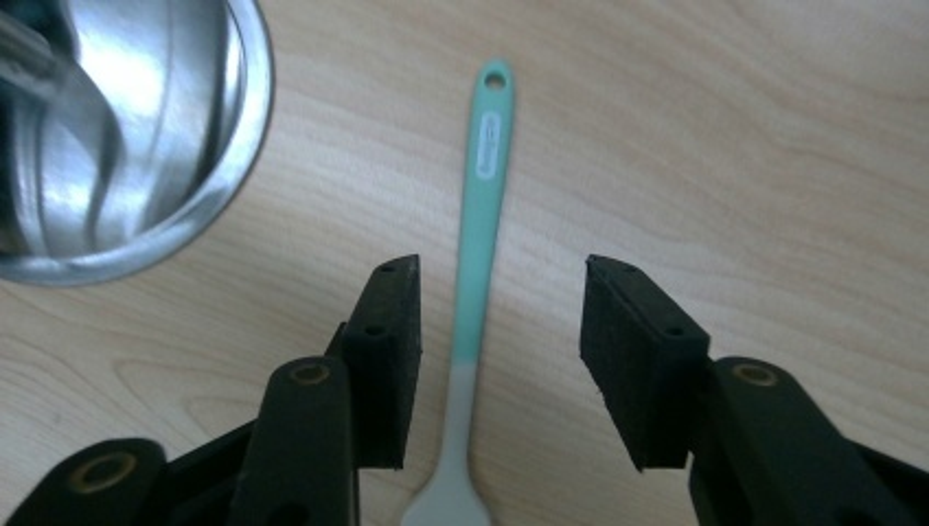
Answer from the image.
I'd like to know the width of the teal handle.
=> It measures about 13 millimeters.
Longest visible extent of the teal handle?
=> Probably 110 millimeters.
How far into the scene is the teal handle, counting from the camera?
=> Approximately 173 millimeters.
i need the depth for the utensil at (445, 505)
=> Roughly 166 millimeters from the viewpoint.
